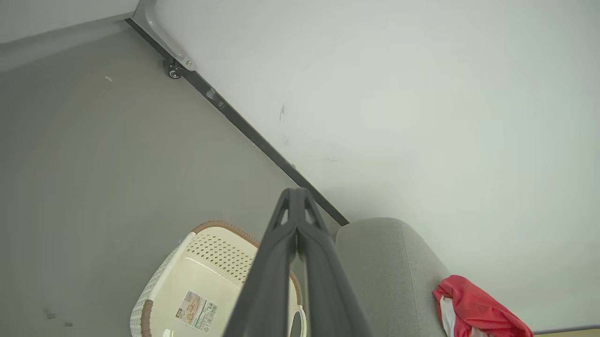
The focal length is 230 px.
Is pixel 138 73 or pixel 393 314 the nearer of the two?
pixel 393 314

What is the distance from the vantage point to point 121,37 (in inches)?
25.71

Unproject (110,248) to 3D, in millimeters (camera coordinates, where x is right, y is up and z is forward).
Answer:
(-360, -164, 424)

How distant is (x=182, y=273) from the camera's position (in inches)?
18.95

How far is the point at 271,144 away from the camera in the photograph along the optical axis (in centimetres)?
89.4

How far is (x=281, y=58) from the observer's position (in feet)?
2.272

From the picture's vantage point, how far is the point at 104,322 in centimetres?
36.9

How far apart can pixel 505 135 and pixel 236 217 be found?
865mm

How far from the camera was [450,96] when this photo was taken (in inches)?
26.12

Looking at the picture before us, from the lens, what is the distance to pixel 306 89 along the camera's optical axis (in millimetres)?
737

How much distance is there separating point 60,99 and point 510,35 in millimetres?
1066

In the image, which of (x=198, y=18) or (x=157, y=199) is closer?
(x=157, y=199)

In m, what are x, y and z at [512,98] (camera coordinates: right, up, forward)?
(0.606, 0.187, 0.629)

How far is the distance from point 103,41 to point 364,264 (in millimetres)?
959

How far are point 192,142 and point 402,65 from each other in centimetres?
64.5

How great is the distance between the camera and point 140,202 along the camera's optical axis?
50.2 centimetres

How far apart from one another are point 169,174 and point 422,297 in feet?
2.254

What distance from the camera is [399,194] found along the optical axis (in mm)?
929

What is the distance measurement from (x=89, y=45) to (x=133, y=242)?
533 millimetres

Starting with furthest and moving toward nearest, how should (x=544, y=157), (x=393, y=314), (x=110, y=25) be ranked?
1. (x=544, y=157)
2. (x=110, y=25)
3. (x=393, y=314)

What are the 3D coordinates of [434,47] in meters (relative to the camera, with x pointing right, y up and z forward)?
(0.359, 0.309, 0.597)

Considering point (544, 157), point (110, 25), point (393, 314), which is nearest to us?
point (393, 314)

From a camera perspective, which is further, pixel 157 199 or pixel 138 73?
pixel 138 73
